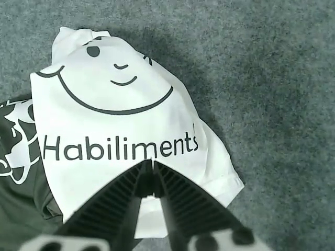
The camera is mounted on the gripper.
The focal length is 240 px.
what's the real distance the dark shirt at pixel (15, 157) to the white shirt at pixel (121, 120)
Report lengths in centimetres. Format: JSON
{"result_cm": 13.5}

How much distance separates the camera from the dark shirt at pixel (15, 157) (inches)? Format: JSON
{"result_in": 9.3}

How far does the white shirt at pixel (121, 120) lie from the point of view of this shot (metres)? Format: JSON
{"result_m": 0.178}

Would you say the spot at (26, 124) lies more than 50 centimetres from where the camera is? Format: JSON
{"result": false}

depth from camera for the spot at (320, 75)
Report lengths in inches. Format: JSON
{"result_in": 10.3}

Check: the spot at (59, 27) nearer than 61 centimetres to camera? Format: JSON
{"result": true}

